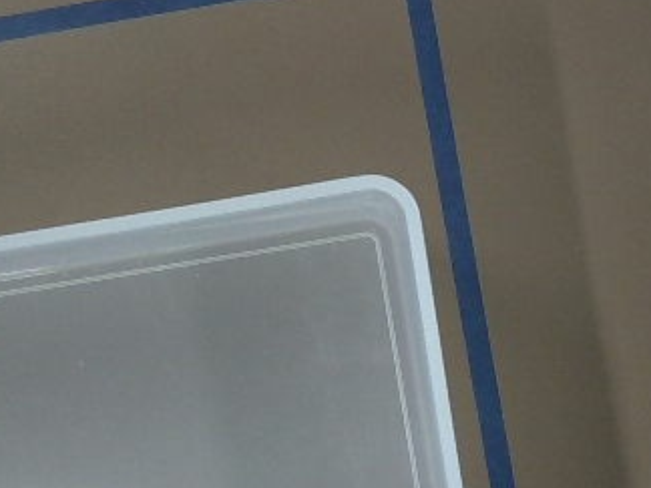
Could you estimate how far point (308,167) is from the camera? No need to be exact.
38 centimetres

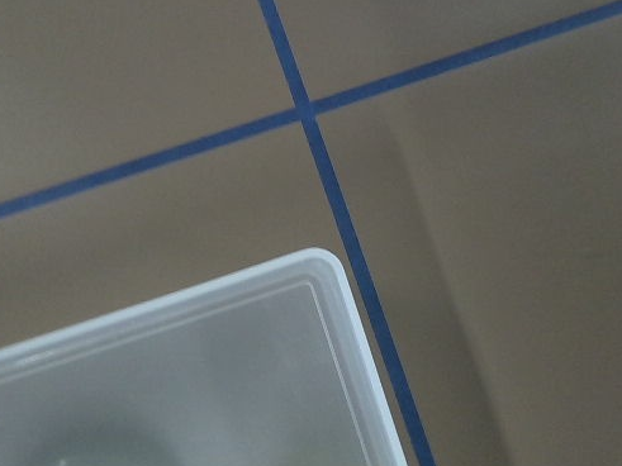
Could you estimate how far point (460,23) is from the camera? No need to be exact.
42 centimetres

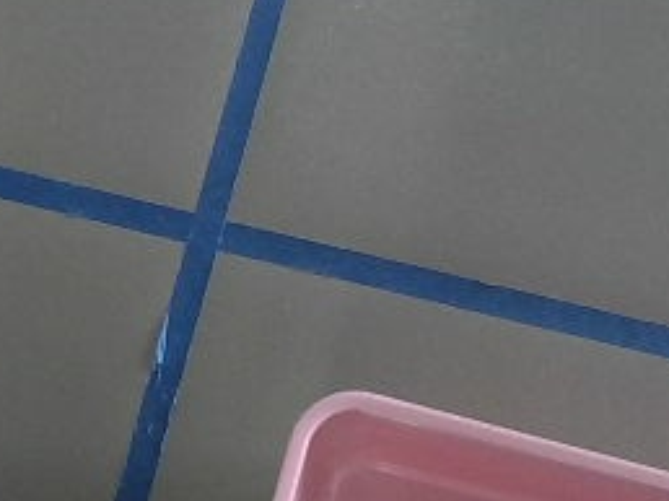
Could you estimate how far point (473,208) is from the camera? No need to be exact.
38 centimetres

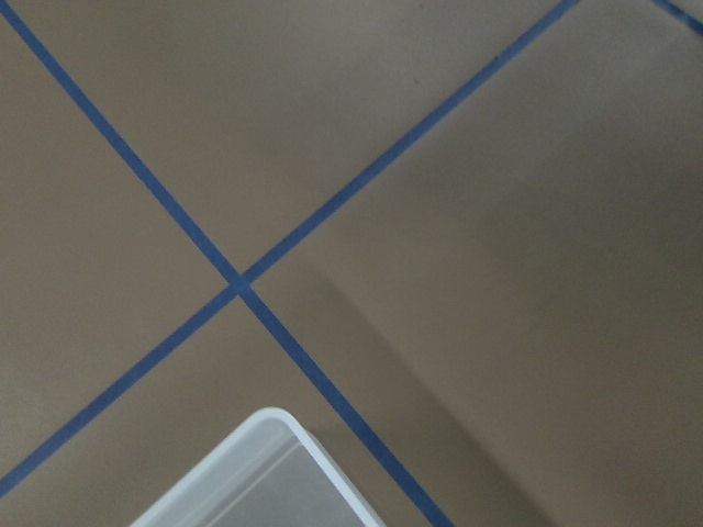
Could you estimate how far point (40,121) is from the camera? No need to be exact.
41 centimetres

